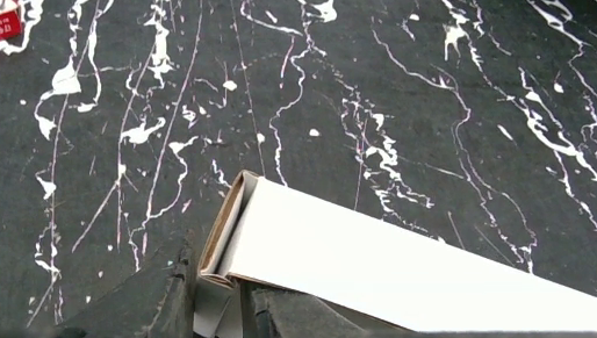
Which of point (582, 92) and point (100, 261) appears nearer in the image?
point (100, 261)

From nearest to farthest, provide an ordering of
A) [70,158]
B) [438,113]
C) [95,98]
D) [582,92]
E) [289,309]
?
[289,309]
[70,158]
[95,98]
[438,113]
[582,92]

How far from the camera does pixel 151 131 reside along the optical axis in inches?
8.76

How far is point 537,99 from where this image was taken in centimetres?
29.8

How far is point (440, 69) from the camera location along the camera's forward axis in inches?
11.67

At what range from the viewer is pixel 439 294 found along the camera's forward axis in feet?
0.35

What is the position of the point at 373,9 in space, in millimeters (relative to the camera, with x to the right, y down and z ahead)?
(44, -97, 320)

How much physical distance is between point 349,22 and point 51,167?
190 mm

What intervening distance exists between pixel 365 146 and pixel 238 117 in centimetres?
6.2

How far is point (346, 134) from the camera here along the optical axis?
24.9 cm

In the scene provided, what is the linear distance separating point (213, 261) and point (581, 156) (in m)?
0.23

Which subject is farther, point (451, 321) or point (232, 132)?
point (232, 132)

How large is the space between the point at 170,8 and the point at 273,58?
6.7 centimetres

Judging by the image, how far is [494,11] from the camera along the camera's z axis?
34.7 cm

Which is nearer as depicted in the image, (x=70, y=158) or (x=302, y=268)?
(x=302, y=268)

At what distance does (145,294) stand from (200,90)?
0.17 m

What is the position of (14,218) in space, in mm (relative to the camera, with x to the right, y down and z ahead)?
(-110, 19, 181)

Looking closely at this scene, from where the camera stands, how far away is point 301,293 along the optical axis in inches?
3.92

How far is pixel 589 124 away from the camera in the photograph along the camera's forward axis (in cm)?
29.4

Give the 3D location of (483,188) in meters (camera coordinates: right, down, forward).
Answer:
(0.084, 0.009, 0.247)

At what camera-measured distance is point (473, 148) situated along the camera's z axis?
263mm

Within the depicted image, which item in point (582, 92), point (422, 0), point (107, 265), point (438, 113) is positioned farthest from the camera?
point (422, 0)

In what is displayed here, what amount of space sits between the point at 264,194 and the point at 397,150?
152 mm
